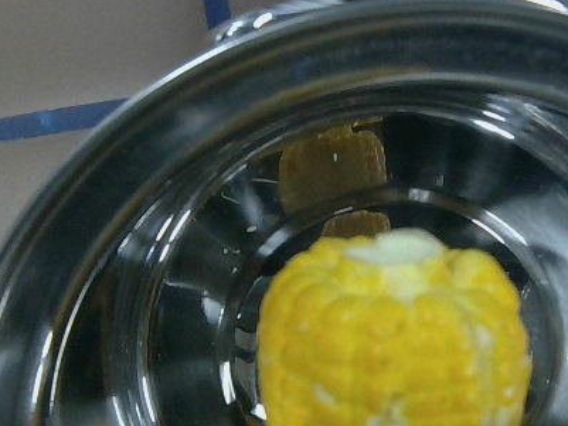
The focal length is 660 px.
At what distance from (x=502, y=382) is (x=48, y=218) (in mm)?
106

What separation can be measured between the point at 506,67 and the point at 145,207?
0.09m

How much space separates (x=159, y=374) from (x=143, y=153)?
119mm

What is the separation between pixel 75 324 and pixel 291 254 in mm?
90

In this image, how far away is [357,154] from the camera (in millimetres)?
229

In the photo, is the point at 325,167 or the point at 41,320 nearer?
the point at 41,320

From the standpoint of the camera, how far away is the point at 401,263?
4.83 inches

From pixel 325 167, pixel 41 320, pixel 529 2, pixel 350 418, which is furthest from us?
pixel 325 167

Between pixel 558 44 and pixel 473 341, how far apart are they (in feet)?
0.25

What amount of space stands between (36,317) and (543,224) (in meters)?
0.17

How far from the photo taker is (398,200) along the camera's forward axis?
244 mm

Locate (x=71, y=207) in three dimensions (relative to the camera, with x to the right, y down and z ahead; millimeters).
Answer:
(-49, -1, 157)

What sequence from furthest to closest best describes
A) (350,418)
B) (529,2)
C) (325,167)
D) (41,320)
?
(325,167), (41,320), (529,2), (350,418)

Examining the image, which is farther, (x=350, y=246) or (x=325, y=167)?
(x=325, y=167)

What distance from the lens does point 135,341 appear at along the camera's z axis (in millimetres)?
239

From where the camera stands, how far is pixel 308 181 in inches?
9.22

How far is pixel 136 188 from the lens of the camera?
0.16 m

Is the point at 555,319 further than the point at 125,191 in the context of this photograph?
Yes

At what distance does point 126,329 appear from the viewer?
0.762ft

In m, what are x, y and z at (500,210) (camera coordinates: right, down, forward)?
(0.081, -0.001, 0.241)

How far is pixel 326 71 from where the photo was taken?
6.01 inches

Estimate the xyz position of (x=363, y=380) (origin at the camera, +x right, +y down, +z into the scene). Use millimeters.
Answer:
(14, 29, 110)

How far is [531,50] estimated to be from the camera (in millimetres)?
148
